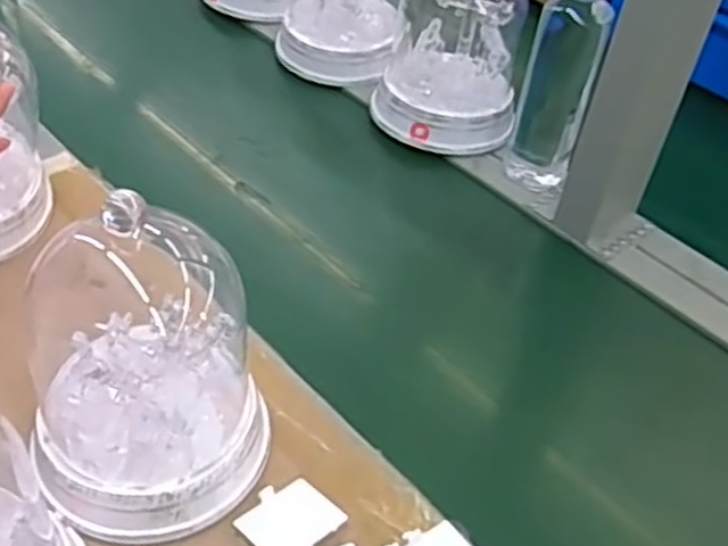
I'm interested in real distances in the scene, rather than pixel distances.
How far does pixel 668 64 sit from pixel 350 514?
0.416 metres

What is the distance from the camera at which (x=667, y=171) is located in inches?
43.42

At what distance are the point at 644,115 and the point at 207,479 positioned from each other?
1.474 feet

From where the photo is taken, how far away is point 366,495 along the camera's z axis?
547 mm

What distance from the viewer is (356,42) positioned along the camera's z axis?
36.41 inches

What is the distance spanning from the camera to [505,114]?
858 mm

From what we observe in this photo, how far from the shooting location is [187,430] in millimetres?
528

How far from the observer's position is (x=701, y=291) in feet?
2.368

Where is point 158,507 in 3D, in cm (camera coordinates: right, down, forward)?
(-12.3, 14.0, 49.4)

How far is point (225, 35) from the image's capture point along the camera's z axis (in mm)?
1086

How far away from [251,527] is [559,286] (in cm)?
44.5

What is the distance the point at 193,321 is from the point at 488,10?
525 millimetres

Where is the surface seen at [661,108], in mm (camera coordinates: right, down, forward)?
(247, -137, 690)

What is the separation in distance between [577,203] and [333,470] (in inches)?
13.68

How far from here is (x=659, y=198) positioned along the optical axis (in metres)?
1.126

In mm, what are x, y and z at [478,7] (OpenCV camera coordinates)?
(117, -272, 845)

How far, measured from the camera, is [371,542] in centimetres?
51.7
